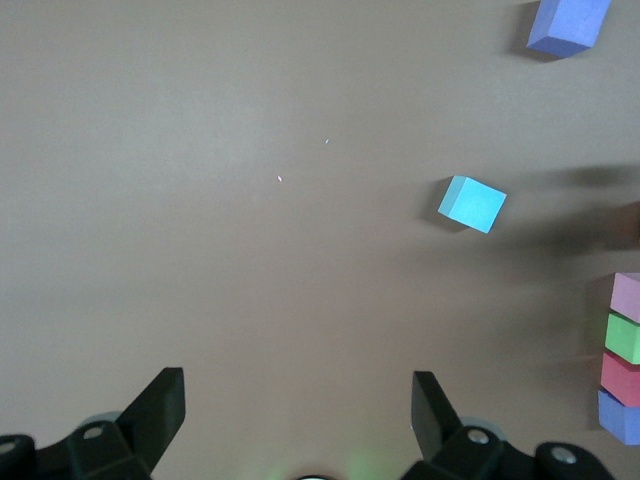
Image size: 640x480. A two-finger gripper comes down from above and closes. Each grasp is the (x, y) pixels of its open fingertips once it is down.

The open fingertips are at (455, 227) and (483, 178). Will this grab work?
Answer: Yes

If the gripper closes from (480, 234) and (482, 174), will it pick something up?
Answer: Yes

